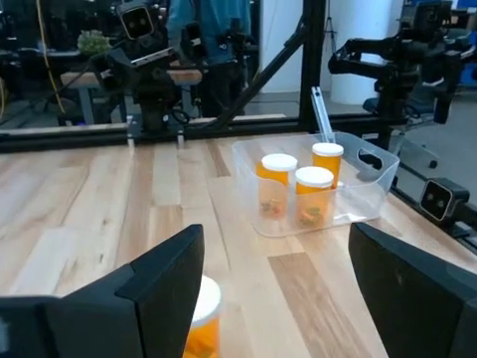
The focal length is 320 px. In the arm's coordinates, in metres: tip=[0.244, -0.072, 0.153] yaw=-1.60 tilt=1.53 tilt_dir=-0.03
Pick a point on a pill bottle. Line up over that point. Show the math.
Pill bottle: pixel (203, 338)
Going straight down, the gripper lands: below the picture
Error right in the picture: about -0.042 m
Error up in the picture: about 0.071 m
Picture right, in the arm's axes = (cos(yaw), sin(yaw)) = (cos(-1.60), sin(-1.60)) = (-0.029, -1.000)
Picture up, in the arm's axes = (-sin(yaw), cos(yaw)) = (1.000, -0.029)
Move = error right * picture right + error up * picture up = -0.042 * (-0.029, -1.000) + 0.071 * (1.000, -0.029) = (0.072, 0.040) m
Target = tip + move = (0.244, -0.072) + (0.072, 0.040) = (0.316, -0.032) m
Distance to move = sqrt(0.072^2 + 0.040^2) = 0.082 m
Lined up before moving (within 0.02 m)? 0.082 >= 0.02, so no
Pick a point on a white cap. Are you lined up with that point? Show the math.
White cap: pixel (315, 177)
Going straight down, the gripper lands: below the picture
Error right in the picture: about 0.067 m
Error up in the picture: about 0.272 m
Picture right, in the arm's axes = (cos(yaw), sin(yaw)) = (cos(-1.60), sin(-1.60)) = (-0.029, -1.000)
Picture up, in the arm's axes = (-sin(yaw), cos(yaw)) = (1.000, -0.029)
Move = error right * picture right + error up * picture up = 0.067 * (-0.029, -1.000) + 0.272 * (1.000, -0.029) = (0.270, -0.075) m
Target = tip + move = (0.244, -0.072) + (0.270, -0.075) = (0.514, -0.147) m
Distance to move = sqrt(0.270^2 + (-0.075)^2) = 0.280 m
Lined up (within 0.02 m)? 0.280 >= 0.02, so no
